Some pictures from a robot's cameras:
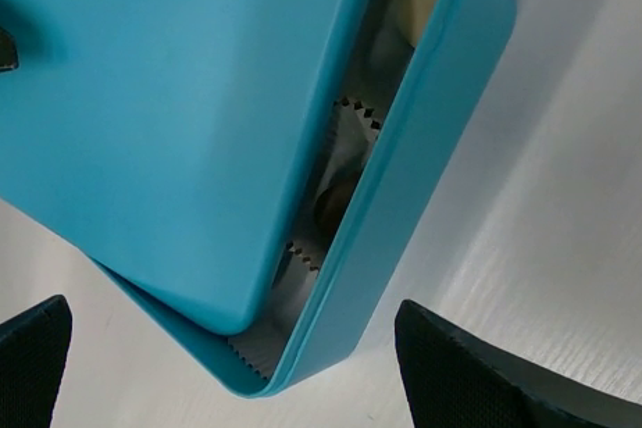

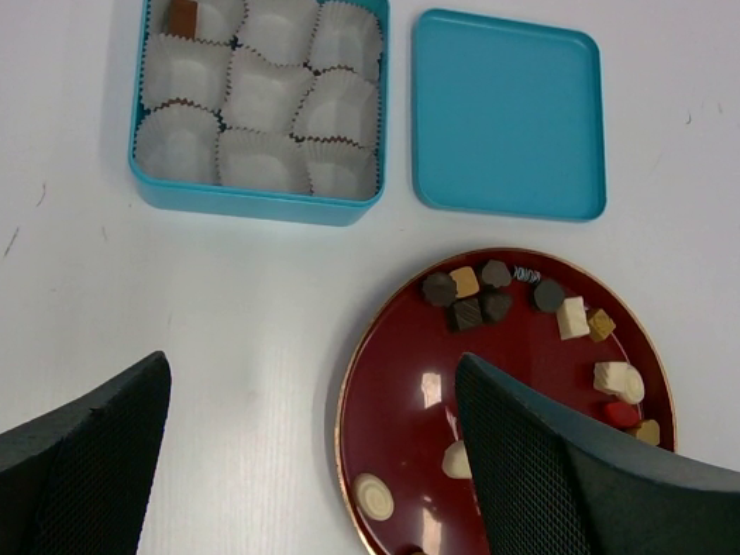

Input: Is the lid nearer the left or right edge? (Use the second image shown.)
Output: right
